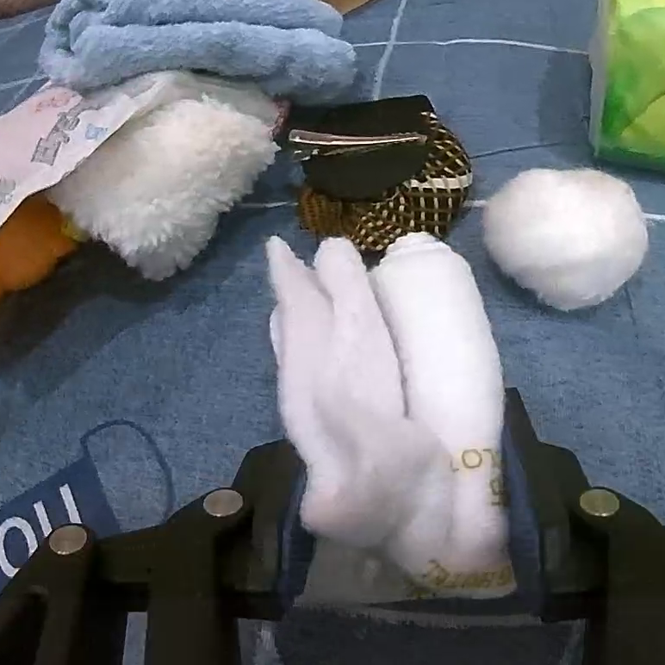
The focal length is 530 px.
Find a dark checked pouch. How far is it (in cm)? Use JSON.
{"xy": [389, 173], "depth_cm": 16.3}
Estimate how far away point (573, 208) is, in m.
0.132
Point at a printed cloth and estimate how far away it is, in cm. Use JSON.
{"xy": [19, 164], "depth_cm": 11.1}
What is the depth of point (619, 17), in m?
0.149
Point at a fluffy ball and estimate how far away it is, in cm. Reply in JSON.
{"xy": [566, 238], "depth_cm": 12.9}
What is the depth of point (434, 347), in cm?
10.9
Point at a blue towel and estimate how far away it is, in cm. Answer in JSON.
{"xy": [200, 40], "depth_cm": 14.2}
